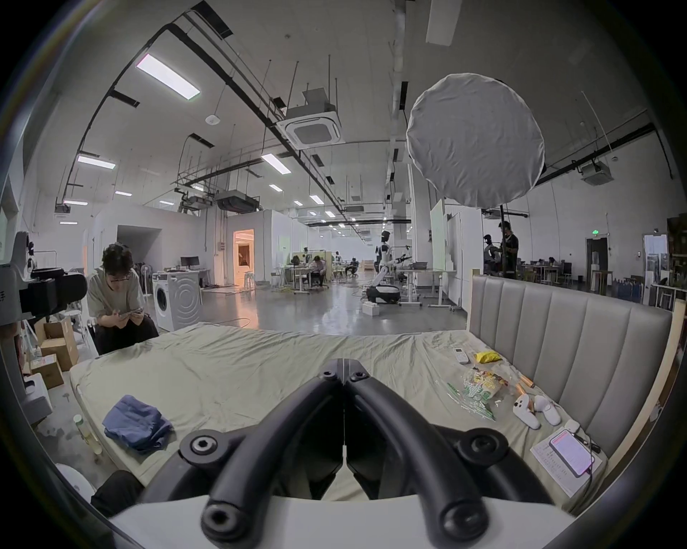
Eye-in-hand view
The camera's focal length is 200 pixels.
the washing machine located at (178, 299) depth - 2.185 meters
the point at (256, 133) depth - 5.071 meters
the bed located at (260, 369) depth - 0.758 meters
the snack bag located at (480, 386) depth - 0.491 meters
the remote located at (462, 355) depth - 0.787 meters
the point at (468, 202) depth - 1.114 meters
